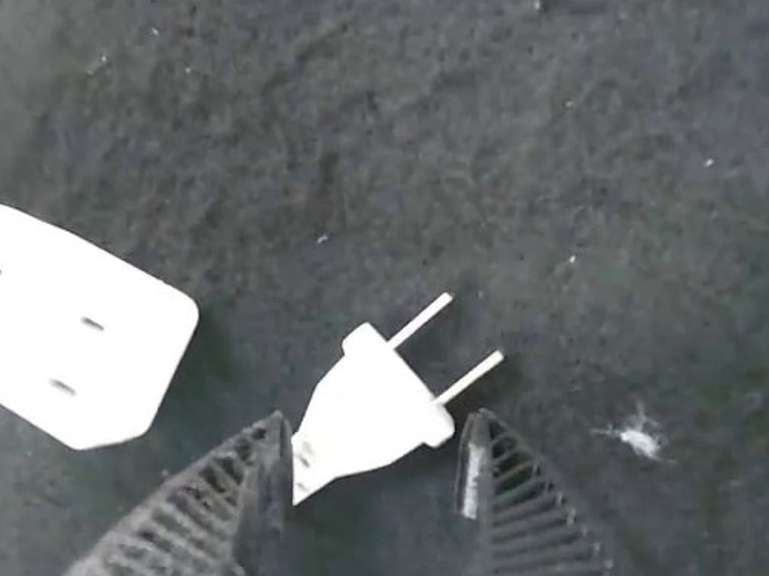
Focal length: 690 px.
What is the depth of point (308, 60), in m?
0.12
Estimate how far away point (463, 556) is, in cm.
12.6
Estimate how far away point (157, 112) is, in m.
0.12
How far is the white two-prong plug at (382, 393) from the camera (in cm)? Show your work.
Actual span ≈ 2.3 cm
Endpoints: (356, 328), (407, 453)
Span in the image = √((407 − 356)² + (453 − 328)²) = 135 px
Distance = focal length × actual span / span in the image = 690 × 2.3 / 135 = 11.8 cm
